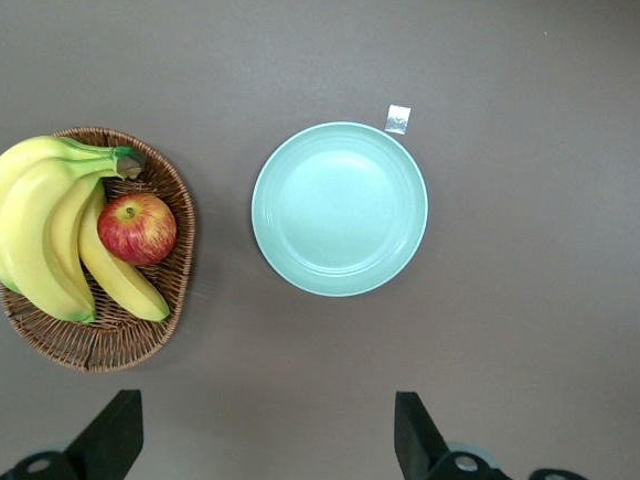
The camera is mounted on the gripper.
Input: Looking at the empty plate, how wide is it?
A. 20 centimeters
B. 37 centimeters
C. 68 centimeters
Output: A
